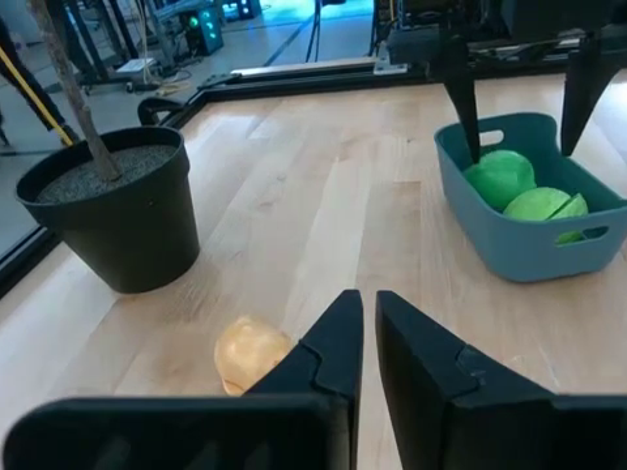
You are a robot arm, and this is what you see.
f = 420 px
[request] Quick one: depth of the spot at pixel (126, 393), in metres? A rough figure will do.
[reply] I'd estimate 0.26 m.
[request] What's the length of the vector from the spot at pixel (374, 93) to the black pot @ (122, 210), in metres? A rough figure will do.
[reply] My estimate is 0.44 m.
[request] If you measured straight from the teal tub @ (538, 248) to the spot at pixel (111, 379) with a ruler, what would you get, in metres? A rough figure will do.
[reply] Estimated: 0.28 m.
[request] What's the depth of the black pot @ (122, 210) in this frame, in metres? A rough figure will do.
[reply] About 0.28 m.
